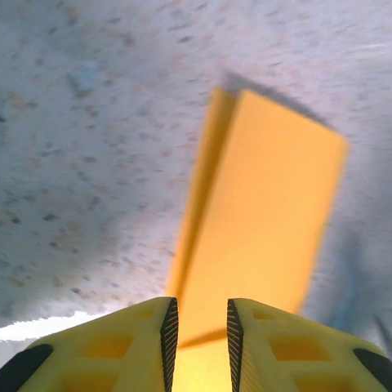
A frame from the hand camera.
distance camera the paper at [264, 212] 6.0in
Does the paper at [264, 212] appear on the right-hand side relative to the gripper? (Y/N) Y
